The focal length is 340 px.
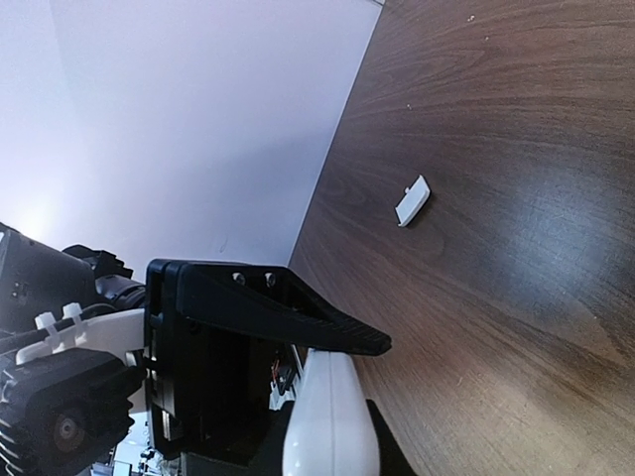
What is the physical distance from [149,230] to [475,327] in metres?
0.67

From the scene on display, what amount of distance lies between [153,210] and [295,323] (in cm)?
66.3

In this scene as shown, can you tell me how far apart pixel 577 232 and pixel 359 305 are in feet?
0.88

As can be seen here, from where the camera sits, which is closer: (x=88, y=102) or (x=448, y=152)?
(x=448, y=152)

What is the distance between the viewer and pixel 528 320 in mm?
180

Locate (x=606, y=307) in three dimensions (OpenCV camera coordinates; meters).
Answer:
(0.151, 0.038, 0.132)

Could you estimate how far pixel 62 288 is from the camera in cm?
14.1

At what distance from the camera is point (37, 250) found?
13.5cm

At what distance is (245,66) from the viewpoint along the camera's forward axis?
0.63 metres

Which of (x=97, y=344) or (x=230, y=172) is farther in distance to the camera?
(x=230, y=172)

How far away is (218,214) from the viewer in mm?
706

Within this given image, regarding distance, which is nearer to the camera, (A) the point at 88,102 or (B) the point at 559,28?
(B) the point at 559,28

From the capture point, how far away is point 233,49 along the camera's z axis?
24.07 inches

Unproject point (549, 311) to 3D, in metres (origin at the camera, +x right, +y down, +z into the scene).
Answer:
(0.137, 0.046, 0.167)

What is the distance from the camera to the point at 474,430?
7.38 inches

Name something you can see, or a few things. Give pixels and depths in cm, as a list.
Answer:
- remote (332, 417): 6.9 cm

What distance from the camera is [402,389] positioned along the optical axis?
273 millimetres

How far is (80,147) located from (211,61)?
341mm
